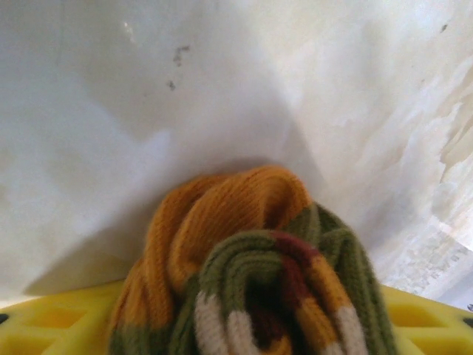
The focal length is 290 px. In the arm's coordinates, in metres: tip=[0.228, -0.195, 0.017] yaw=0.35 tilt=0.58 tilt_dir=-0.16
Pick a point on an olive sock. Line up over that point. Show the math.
Olive sock: at (251, 259)
Spot straight below the gripper: (218, 261)
Gap right in the image: about -0.003 m
Gap up in the image: about 0.035 m
Image right, in the arm's axes = (cos(yaw), sin(yaw)) = (cos(0.35), sin(0.35)) = (0.939, 0.343)
Image up, in the arm's axes = (-sin(yaw), cos(yaw)) = (-0.343, 0.939)
Move = gap right * image right + gap up * image up = -0.003 * (0.939, 0.343) + 0.035 * (-0.343, 0.939) = (-0.015, 0.032) m
New position = tip + move = (0.228, -0.195) + (-0.015, 0.032) = (0.213, -0.163) m
Length of the move = sqrt((-0.015)^2 + 0.032^2) = 0.035 m
Lined up before moving (within 0.02 m)? 0.035 >= 0.02, so no
